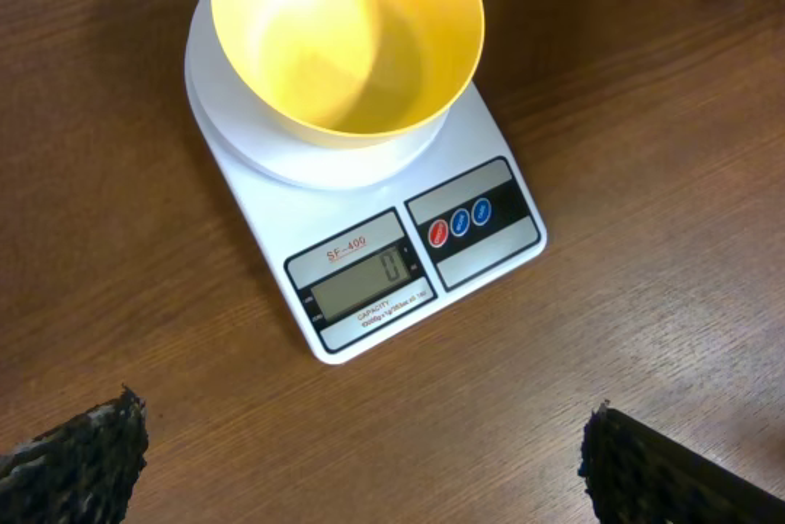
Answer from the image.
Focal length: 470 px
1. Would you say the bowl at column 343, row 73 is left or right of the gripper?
left
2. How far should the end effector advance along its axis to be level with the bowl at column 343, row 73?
7 inches
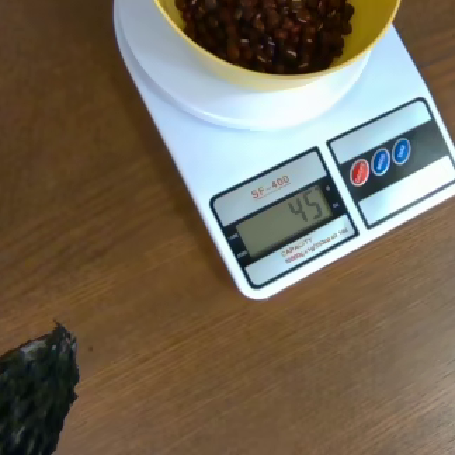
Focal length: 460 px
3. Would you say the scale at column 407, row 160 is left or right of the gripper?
right
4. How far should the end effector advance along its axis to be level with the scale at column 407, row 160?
7 inches
